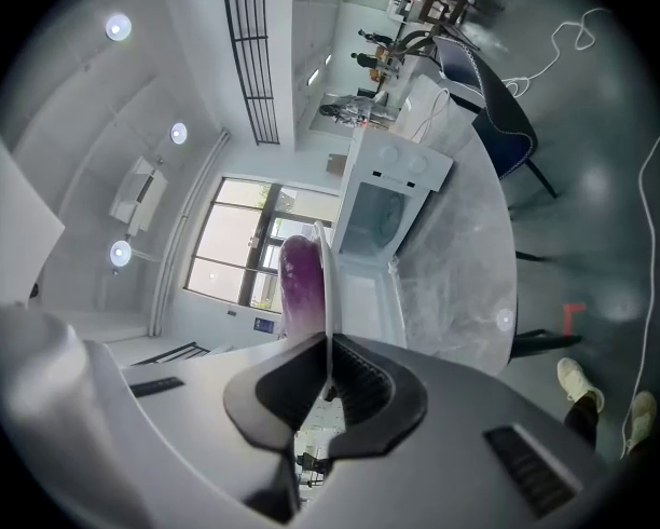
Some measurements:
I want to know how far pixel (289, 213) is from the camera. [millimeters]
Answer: About 4199 millimeters from the camera.
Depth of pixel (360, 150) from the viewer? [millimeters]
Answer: Maybe 319 millimeters.
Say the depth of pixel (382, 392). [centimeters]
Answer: Maybe 6.2 centimeters.
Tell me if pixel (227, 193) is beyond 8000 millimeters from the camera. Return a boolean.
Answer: false
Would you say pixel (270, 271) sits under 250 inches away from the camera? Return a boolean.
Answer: true
